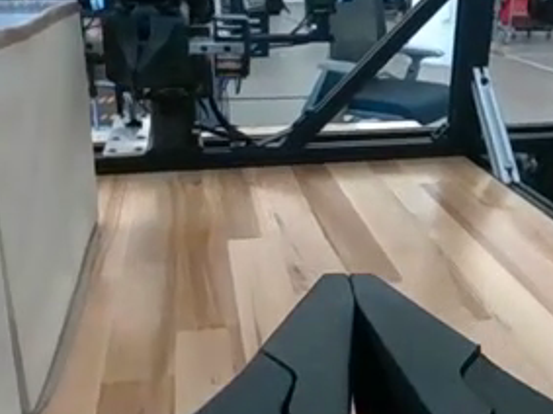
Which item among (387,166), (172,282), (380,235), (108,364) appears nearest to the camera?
(108,364)

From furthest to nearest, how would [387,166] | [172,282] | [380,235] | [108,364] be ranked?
1. [387,166]
2. [380,235]
3. [172,282]
4. [108,364]

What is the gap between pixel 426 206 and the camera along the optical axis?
2.104ft

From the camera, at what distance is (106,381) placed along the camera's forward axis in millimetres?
387

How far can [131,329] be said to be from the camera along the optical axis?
0.442m

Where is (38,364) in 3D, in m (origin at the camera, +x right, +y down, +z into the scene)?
(-0.137, 0.090, 0.368)

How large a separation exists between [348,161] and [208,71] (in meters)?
0.258

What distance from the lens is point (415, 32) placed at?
28.98 inches

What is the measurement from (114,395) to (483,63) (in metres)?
0.591

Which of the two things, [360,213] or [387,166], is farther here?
[387,166]

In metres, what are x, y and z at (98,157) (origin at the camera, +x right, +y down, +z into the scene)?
(-0.206, -0.058, 0.738)

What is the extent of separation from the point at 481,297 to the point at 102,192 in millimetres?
411

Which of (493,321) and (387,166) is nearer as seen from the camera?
(493,321)

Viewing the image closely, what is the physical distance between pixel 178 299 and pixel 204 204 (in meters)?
0.190

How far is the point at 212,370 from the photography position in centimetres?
39.8

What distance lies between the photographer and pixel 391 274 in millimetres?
509

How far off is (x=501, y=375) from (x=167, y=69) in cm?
51.7

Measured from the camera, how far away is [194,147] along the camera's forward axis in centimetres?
74.8

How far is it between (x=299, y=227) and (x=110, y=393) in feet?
0.878

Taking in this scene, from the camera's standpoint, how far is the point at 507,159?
2.387 feet

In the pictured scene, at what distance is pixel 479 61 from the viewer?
758mm

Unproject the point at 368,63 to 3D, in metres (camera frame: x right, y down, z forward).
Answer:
(0.109, -0.171, 0.746)

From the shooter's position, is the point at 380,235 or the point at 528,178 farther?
the point at 528,178
